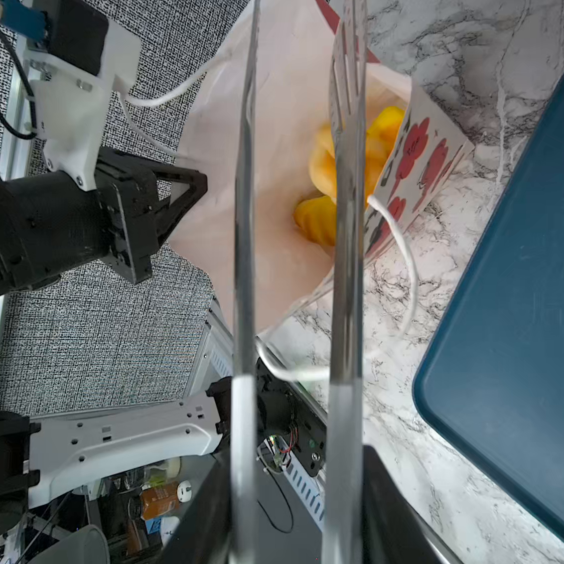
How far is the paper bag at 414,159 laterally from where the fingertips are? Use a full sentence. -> To be in line with the paper bag at 414,159, the fingertips should slide 9 centimeters to the right.
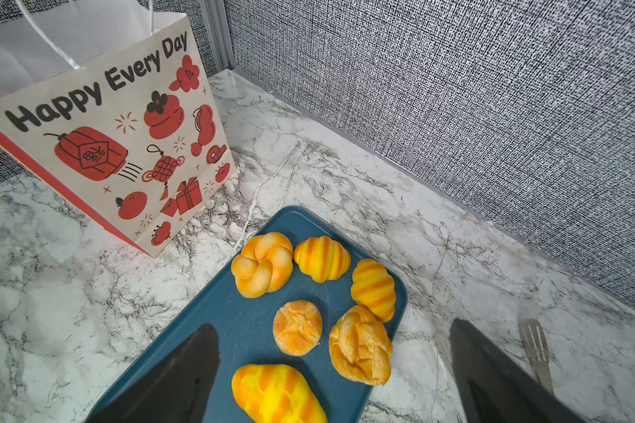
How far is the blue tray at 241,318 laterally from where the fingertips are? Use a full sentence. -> To be in line with the blue tray at 241,318, the fingertips should slide 14 centimeters to the left.
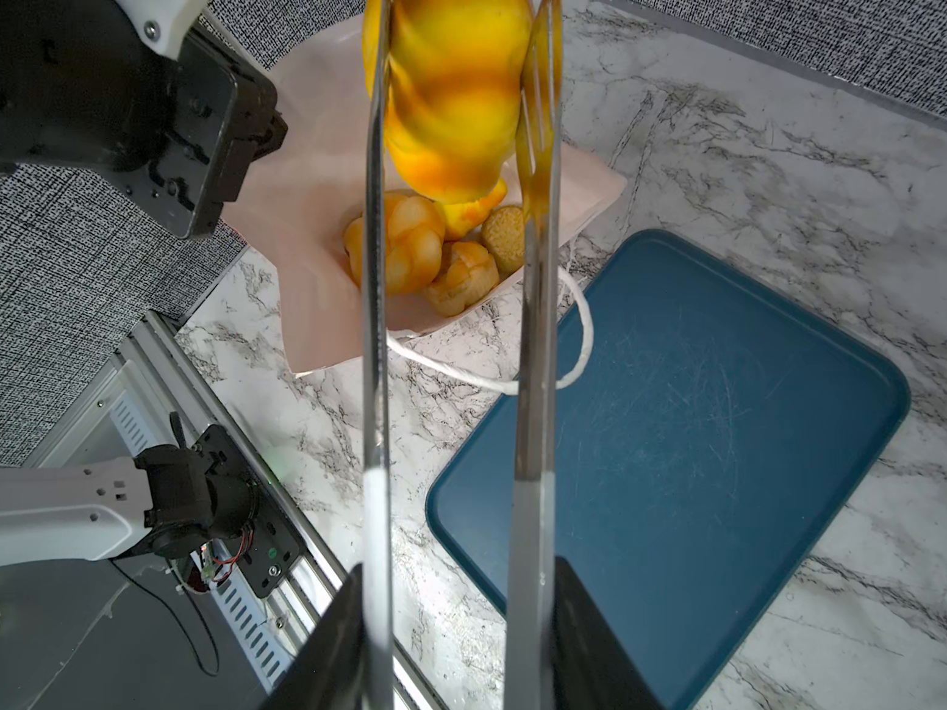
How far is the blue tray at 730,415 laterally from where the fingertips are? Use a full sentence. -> To be in line with the blue tray at 730,415, the fingertips should slide 25 centimeters to the right.
